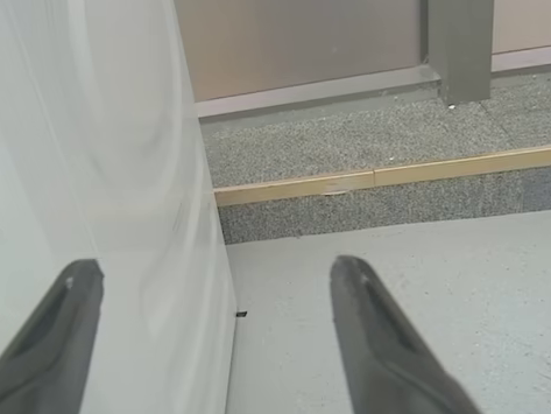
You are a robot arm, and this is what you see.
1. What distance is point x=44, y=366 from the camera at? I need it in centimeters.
8.2
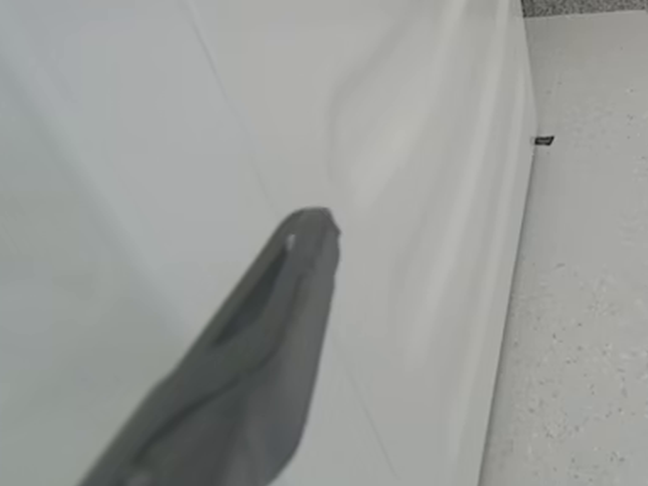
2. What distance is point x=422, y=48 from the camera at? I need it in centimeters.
38.6
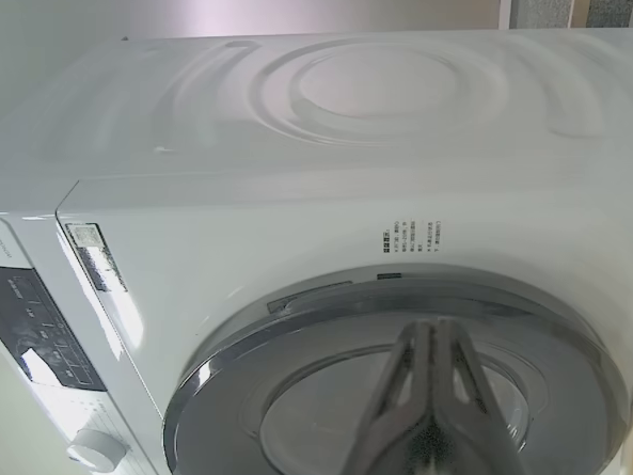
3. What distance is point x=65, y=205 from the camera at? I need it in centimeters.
44.3
